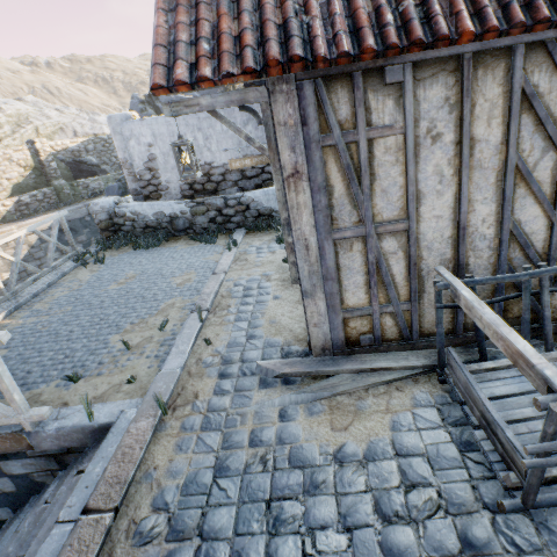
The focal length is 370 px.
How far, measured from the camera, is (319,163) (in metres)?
3.30

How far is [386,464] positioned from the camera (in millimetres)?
2901

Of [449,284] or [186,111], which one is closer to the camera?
[449,284]

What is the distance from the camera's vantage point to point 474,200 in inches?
133

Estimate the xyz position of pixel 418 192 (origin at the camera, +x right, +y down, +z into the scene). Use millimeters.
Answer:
(1313, -806, 3376)

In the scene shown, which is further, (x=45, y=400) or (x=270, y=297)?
(x=270, y=297)

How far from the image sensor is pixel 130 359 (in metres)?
5.03

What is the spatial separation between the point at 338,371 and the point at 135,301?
4.31 m

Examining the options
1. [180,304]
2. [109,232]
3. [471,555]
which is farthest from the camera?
[109,232]

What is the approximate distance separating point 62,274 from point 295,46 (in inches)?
308

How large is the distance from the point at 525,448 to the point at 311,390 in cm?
208

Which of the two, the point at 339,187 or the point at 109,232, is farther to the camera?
the point at 109,232

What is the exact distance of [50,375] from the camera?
5037 mm

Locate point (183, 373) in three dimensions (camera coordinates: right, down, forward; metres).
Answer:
(-1.11, 1.13, 4.53)

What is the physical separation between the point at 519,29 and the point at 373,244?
2.01m

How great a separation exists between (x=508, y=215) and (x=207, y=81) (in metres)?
2.94

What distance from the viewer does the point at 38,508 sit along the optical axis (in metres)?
4.07

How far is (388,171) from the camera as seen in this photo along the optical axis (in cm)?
332

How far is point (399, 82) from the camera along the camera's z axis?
2980 millimetres

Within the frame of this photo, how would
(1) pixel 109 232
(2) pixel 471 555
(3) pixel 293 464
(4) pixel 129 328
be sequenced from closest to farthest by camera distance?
(2) pixel 471 555, (3) pixel 293 464, (4) pixel 129 328, (1) pixel 109 232

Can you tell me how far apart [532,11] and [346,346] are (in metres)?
3.35

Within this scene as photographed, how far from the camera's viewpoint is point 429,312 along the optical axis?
3.89 m

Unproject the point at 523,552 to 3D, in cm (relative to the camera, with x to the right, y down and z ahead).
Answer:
(150, 167, 218)
